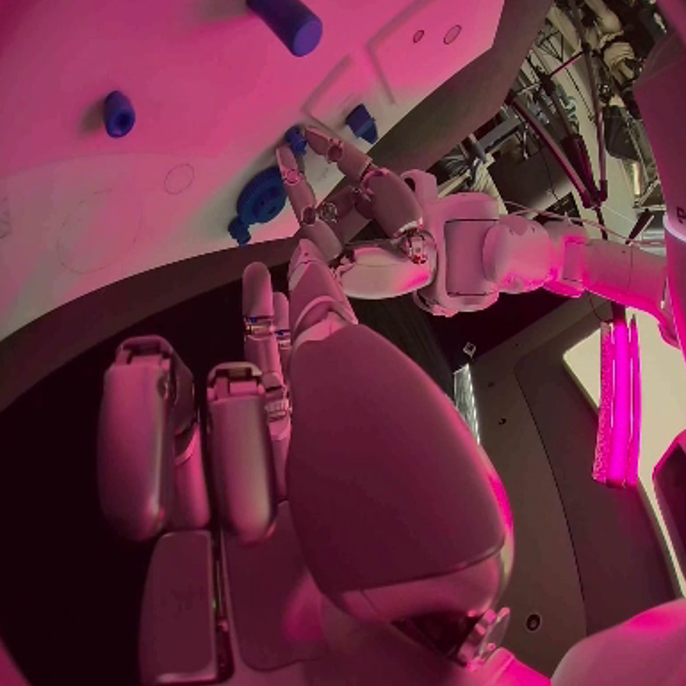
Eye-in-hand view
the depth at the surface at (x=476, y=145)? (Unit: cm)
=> 103 cm or so.
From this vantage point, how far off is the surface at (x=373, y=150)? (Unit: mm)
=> Its depth is about 319 mm.
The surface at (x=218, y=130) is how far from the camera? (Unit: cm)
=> Around 12 cm.
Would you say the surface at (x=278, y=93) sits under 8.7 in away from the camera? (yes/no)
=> Yes.
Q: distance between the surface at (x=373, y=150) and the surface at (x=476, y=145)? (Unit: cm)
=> Somewhere around 118 cm.
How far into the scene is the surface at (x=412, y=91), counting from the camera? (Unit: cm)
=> Roughly 21 cm.
